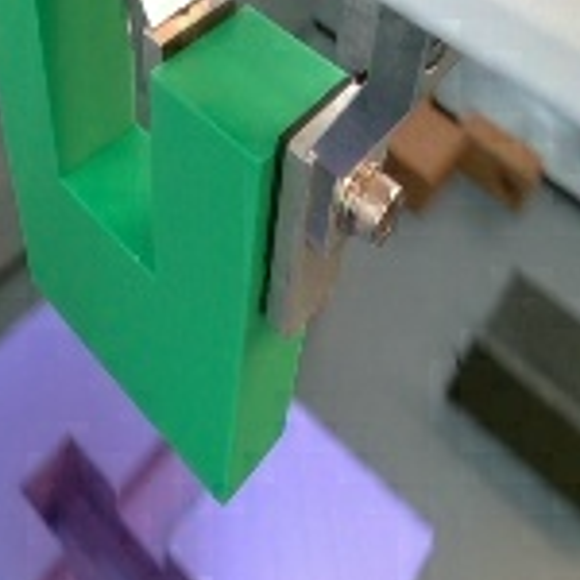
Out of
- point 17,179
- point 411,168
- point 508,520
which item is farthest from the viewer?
point 411,168

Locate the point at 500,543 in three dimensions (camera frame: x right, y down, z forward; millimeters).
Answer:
(129, 117, 384)

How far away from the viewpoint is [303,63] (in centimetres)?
13.4

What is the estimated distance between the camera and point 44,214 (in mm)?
190

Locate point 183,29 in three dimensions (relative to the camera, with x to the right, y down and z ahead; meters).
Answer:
(-0.023, -0.041, 0.130)

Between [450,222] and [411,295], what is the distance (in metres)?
0.08

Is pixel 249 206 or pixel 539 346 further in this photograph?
pixel 539 346

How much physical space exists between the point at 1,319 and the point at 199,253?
311mm

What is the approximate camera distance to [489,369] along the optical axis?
40.5 centimetres

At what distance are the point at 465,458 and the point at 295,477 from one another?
0.490 ft

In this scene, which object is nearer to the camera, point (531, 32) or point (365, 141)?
point (531, 32)

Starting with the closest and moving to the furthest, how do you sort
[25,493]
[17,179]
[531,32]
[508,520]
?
1. [531,32]
2. [17,179]
3. [25,493]
4. [508,520]

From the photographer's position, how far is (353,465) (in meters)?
0.33

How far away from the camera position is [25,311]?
401 millimetres

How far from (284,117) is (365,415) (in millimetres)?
311

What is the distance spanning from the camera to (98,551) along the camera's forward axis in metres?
0.31

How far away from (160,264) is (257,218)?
41 mm

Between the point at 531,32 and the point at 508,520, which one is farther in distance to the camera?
the point at 508,520

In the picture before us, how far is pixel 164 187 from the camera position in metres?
0.14

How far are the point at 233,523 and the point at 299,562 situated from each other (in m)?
0.04

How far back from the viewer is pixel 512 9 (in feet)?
0.23

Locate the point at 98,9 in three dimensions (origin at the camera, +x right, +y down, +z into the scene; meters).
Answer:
(-0.051, -0.056, 0.161)

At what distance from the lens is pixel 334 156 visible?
4.41 inches
